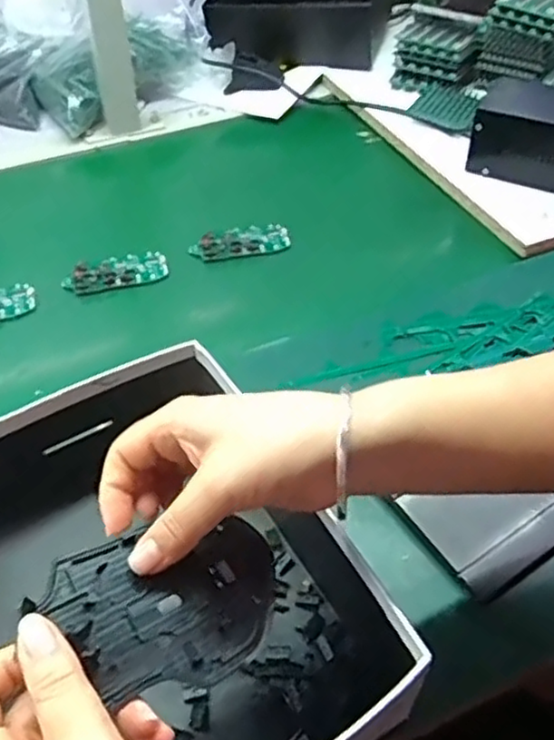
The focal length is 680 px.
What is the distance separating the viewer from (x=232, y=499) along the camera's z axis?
29.4 cm

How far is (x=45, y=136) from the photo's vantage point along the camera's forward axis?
2.707ft

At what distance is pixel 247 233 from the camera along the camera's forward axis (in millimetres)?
683

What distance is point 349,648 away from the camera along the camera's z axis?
15.94 inches

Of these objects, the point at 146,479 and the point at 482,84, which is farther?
the point at 482,84

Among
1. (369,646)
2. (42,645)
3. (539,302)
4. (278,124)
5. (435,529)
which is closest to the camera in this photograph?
(42,645)

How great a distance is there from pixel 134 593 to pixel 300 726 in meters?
0.139

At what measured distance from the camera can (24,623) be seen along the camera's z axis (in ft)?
0.886

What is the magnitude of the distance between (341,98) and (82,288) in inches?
18.01

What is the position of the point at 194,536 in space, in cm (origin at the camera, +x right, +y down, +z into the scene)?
(-3.6, 7.2, 30.1)

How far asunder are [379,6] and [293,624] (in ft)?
2.832

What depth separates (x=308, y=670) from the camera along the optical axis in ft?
1.313

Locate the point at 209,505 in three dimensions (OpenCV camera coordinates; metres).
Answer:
(-0.029, 0.058, 0.296)

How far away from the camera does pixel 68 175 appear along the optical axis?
0.815 metres

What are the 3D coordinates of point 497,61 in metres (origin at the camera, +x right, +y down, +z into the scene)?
(0.273, -0.382, 0.837)

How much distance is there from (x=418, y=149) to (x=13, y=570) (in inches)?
23.87

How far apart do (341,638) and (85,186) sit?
2.052 feet

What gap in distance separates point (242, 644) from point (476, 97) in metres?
0.763

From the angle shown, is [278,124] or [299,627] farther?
[278,124]

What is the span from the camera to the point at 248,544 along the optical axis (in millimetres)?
339

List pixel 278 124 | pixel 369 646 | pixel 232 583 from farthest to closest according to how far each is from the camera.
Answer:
pixel 278 124, pixel 369 646, pixel 232 583

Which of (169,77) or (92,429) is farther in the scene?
(169,77)

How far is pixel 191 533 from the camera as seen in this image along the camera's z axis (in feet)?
0.987
